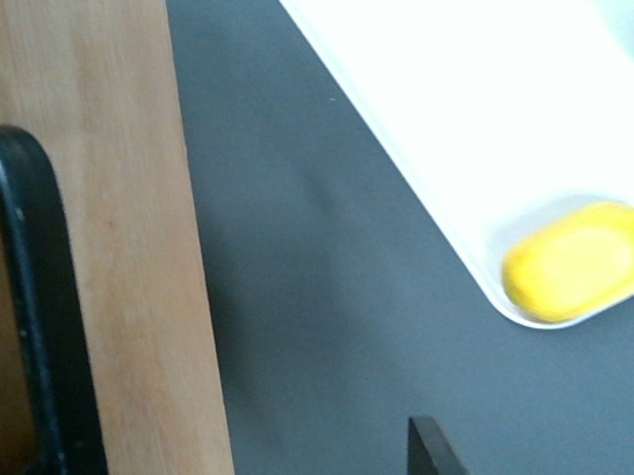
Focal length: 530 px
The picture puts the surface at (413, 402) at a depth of 36 centimetres.
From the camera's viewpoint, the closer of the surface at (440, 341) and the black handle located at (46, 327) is the black handle located at (46, 327).
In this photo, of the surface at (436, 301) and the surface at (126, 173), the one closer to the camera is the surface at (126, 173).
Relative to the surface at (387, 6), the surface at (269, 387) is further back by 7 centimetres.
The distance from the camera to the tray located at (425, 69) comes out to 33 centimetres.
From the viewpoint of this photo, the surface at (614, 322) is 31 centimetres away.
